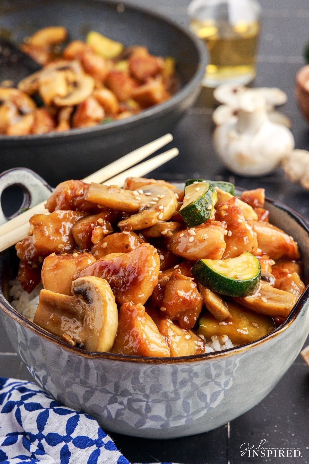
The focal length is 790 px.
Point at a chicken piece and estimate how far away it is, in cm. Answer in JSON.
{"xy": [128, 273], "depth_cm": 39.4}
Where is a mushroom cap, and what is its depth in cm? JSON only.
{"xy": [96, 313], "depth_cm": 38.1}
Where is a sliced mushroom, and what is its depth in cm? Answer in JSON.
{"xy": [81, 313], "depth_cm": 39.2}
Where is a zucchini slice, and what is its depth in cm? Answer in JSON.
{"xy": [230, 274], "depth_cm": 40.0}
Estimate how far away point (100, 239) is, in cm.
42.6
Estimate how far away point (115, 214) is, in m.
0.442
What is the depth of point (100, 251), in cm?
42.4
